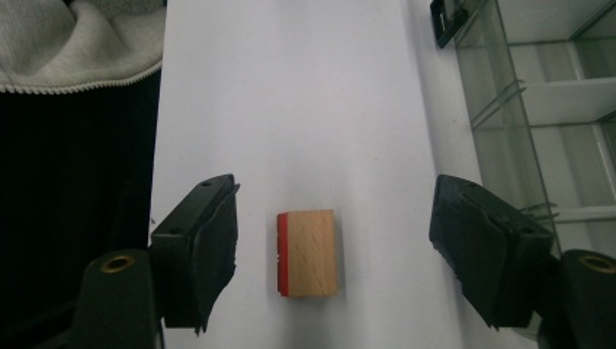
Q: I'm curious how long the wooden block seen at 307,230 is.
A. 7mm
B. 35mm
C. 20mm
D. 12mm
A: B.
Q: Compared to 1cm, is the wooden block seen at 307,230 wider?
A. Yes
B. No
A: A.
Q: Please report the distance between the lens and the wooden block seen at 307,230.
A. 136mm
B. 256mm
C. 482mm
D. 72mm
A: A.
